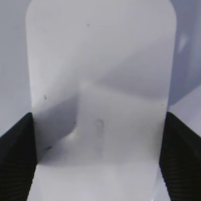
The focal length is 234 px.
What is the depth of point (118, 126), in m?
0.108
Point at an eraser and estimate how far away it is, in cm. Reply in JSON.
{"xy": [99, 81], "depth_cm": 10.1}
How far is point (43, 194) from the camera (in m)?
0.122
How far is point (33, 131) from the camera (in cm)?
10.5
